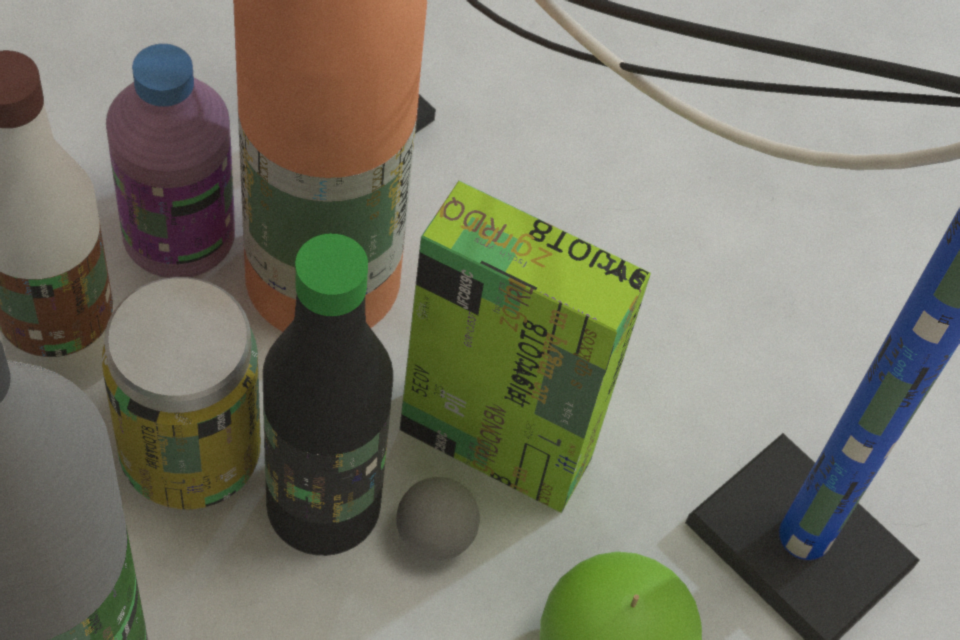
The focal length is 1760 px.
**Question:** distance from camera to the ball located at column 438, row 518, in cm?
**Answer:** 88

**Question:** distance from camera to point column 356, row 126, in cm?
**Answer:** 81

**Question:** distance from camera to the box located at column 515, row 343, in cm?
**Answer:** 82

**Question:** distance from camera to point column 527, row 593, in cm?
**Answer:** 91

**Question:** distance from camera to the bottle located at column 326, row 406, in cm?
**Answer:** 78

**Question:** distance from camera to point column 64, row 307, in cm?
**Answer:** 87

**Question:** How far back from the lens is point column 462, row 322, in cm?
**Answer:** 83

